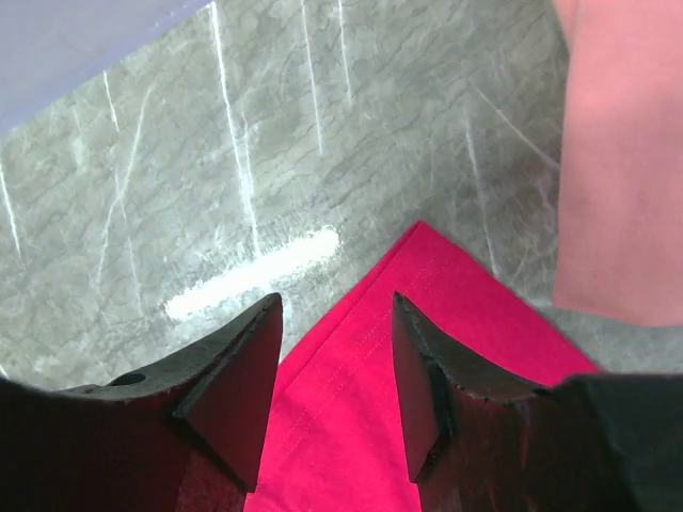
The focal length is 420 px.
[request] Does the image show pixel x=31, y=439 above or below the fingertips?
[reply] Below.
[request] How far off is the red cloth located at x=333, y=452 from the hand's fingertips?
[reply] 117 mm.
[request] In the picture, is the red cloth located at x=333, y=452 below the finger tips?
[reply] Yes.
